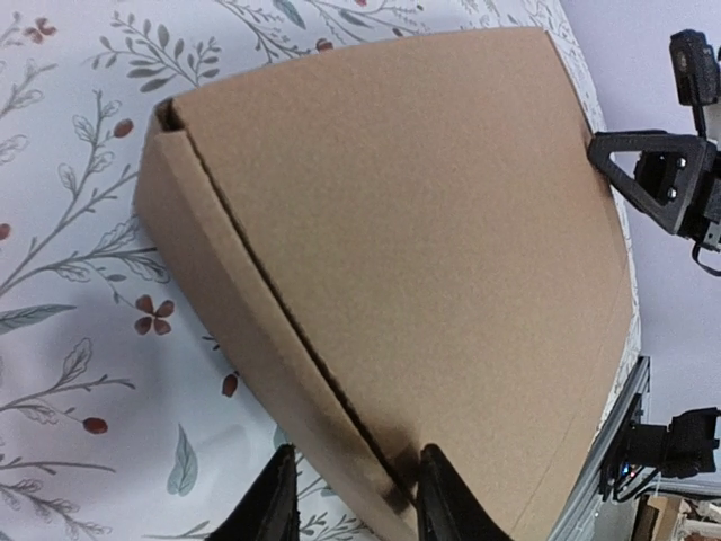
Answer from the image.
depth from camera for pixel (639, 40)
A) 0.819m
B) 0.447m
B) 0.447m
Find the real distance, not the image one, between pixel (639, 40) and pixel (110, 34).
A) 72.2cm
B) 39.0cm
A) 72.2cm
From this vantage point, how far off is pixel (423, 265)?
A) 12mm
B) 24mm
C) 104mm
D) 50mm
C) 104mm
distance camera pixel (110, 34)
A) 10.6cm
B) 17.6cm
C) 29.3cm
A) 10.6cm
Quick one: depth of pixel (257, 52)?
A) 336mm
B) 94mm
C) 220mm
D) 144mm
D) 144mm
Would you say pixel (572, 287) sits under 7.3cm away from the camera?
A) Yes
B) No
B) No
